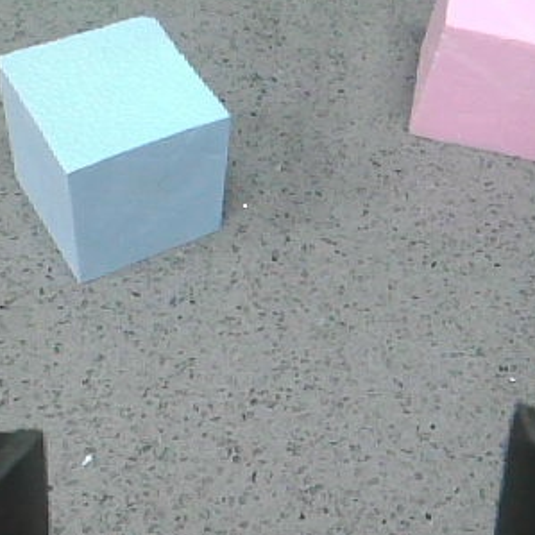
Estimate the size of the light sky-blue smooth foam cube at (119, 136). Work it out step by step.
True size ≈ 8.2 cm
Endpoints: (79, 35), (164, 250)
Size in the image = √((164 - 79)² + (250 - 35)²) = 231 px
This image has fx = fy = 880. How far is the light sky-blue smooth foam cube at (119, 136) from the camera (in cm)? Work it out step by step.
Depth = focal length · true size / size in the image = 880 · 8.2 / 231 = 31.2 cm
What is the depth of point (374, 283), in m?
0.336
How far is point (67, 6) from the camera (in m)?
0.413
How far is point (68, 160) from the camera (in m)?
0.277
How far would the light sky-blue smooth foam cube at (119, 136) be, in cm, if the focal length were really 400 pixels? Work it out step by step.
Depth = focal length · true size / size in the image = 400 · 8.2 / 231 = 14.2 cm
